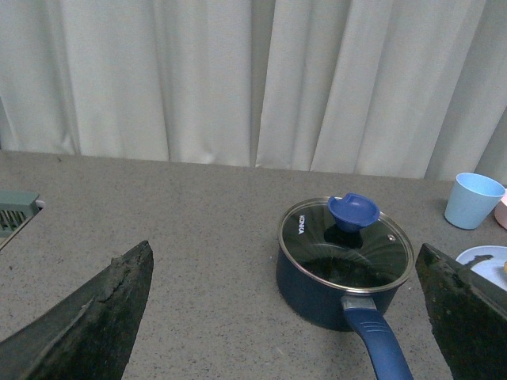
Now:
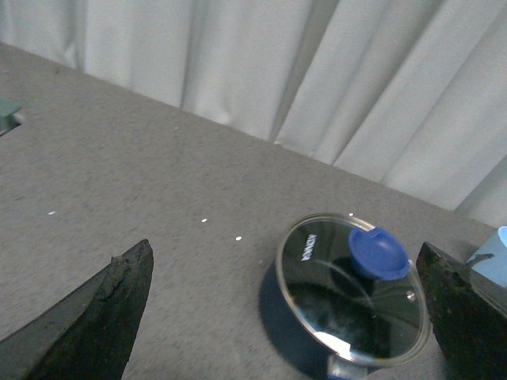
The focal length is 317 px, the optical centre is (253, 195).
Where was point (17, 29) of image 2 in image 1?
[20, 137]
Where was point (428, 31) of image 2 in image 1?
[344, 44]
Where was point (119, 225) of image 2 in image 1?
hidden
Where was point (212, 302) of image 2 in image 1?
[240, 296]
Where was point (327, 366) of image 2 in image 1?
[343, 307]
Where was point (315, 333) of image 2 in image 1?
[326, 282]
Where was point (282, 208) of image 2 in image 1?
[277, 213]
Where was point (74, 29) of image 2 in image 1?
[66, 123]
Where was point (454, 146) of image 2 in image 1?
[400, 124]
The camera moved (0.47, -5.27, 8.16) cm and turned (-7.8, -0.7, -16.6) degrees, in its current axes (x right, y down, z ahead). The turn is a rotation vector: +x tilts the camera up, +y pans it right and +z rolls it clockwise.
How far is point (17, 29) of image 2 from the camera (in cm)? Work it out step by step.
Match in image 1: (20, 137)
Lens distortion: small
Corrected for the turn = (20, 137) rotated by (7.8, 0.7, 16.6) degrees = (48, 25)
Parallax in x = 48 - 17 = 31 px
Pixels from centre = 48 - 253 = -205 px
Depth = (focal length · move right - pixels from centre · move ahead) / parallax = (317 · 0.47 - (-205) · 8.16) / 31 = (148.99 - (-1672.8)) / 31 = 1821.79 / 31 = 58.8 cm
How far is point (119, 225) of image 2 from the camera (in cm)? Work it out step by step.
Match in image 1: hidden, so can't triangulate
Depth ≈ 39.6 cm
